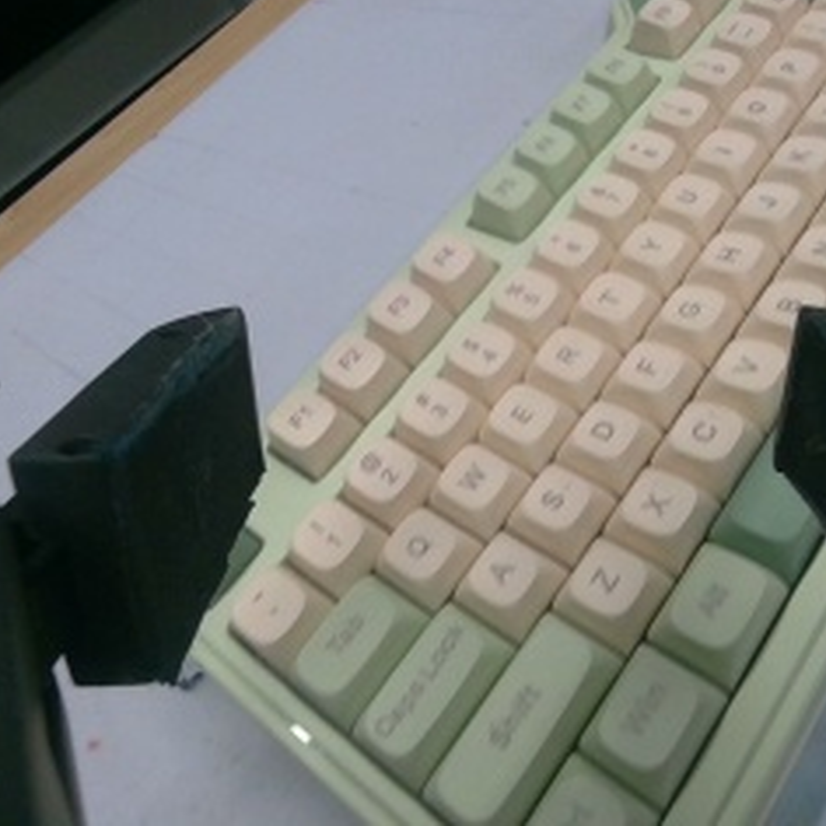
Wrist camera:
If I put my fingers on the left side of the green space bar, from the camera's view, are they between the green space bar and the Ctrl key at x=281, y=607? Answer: Yes
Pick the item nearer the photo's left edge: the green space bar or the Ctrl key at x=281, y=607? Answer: The Ctrl key
